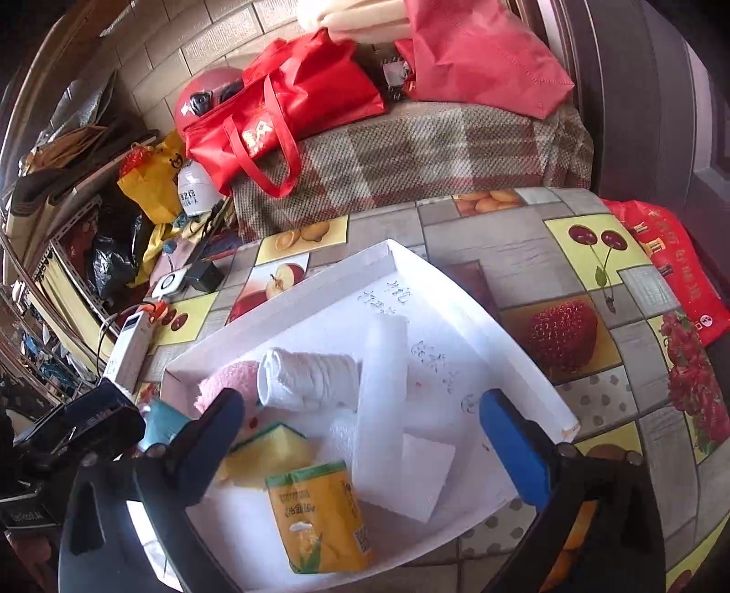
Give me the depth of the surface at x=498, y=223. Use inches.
12.4 in
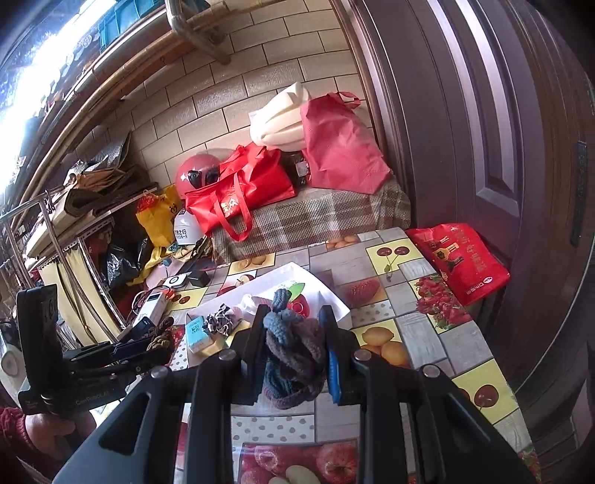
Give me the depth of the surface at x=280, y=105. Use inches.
26.5 in
